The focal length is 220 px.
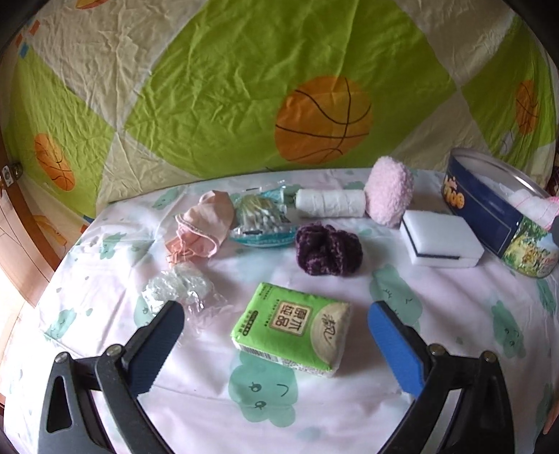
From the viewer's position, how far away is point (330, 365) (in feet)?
0.342

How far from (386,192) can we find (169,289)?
22.5 cm

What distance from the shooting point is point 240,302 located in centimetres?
17.2

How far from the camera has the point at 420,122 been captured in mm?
291

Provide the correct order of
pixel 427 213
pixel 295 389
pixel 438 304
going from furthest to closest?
pixel 427 213 → pixel 438 304 → pixel 295 389

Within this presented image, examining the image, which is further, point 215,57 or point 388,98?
point 388,98

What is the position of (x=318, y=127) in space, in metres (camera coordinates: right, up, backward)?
(0.056, 0.143, -0.291)

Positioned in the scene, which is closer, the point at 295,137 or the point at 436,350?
the point at 436,350

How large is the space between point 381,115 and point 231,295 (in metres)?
0.318

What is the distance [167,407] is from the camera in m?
0.098

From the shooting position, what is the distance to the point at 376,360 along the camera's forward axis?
0.391 feet

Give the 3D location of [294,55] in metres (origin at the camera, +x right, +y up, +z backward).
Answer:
(0.020, 0.219, -0.217)

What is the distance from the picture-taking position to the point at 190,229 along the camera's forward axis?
0.695 ft

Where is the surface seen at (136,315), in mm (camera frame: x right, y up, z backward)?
(-133, -80, -162)

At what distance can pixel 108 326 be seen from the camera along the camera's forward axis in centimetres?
15.0

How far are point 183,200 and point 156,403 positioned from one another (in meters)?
0.291

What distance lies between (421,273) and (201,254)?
0.704ft

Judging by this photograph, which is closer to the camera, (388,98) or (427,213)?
(427,213)

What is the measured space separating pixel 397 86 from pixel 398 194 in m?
0.186

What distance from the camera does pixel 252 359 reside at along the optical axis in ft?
0.432

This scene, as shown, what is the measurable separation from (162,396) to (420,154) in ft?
1.601

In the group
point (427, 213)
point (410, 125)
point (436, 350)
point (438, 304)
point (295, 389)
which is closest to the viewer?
point (436, 350)

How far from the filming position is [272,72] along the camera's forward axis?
233 mm
